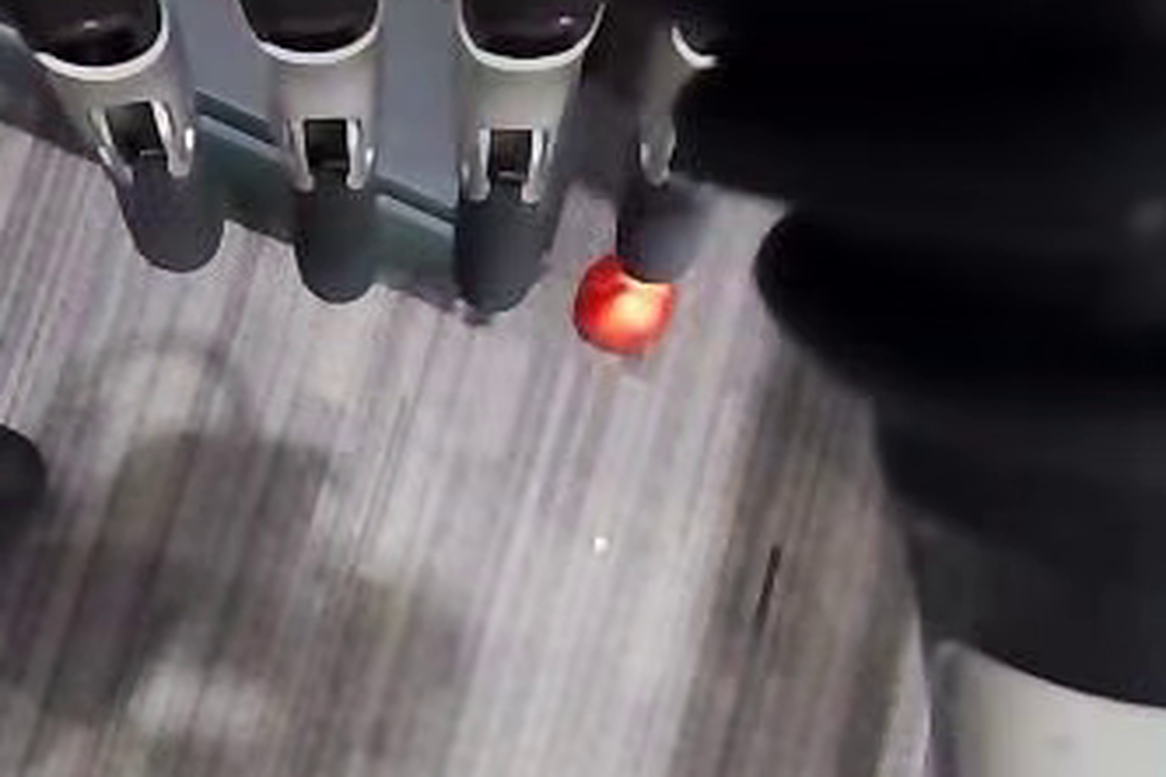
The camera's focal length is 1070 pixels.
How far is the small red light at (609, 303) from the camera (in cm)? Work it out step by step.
Actual size ≈ 6.1 cm
Endpoints: (578, 288), (662, 330)
Size in the image = √((662 - 578)² + (330 - 288)²) = 94 px
Depth = focal length · actual size / size in the image = 1070 · 6.1 / 94 = 69.4 cm
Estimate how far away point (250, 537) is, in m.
0.628
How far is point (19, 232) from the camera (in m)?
0.567
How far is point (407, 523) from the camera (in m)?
0.664
